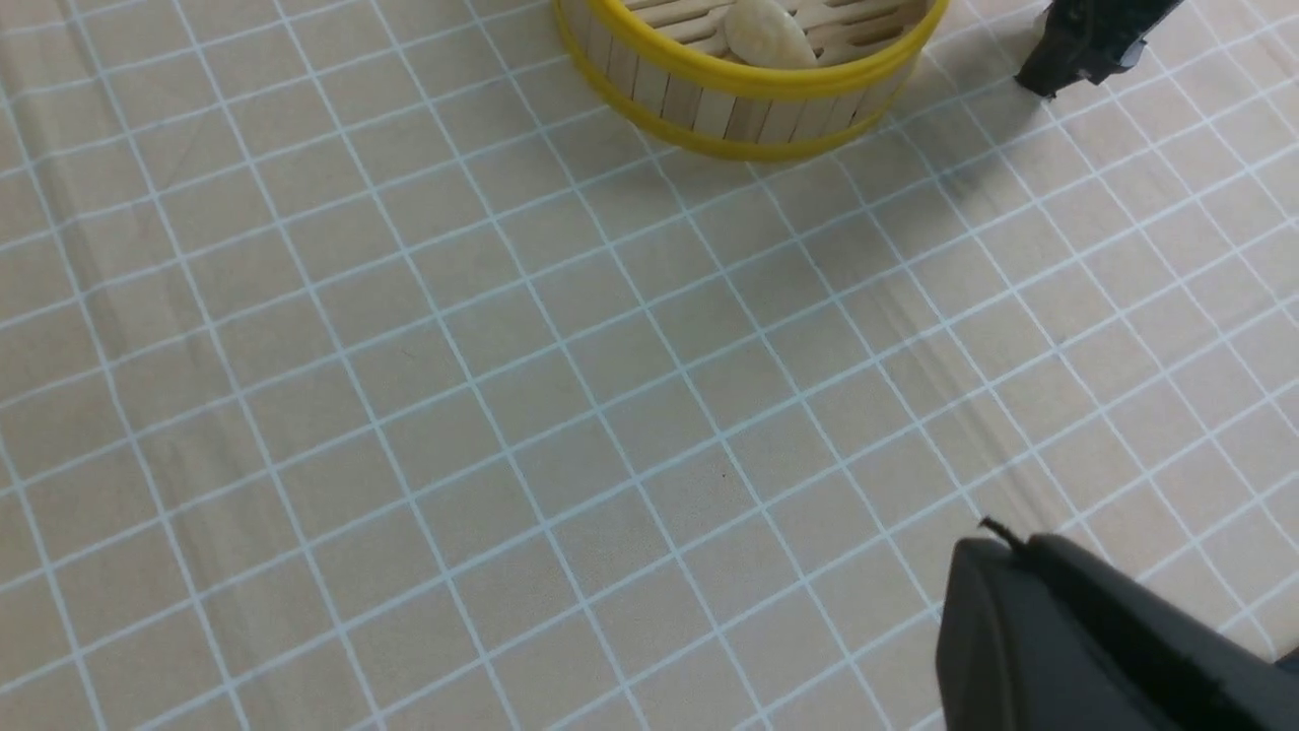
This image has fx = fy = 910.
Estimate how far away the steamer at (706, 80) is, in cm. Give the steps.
True span ≈ 17.8 cm
Edges: (588, 80), (905, 80)
Apparent span = 905 - 588 = 317 px
Depth = focal length * true span / apparent span = 910 * 17.8 / 317 = 51.1 cm
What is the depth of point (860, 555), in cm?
44.6
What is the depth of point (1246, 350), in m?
0.535
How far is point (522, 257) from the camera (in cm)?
47.6
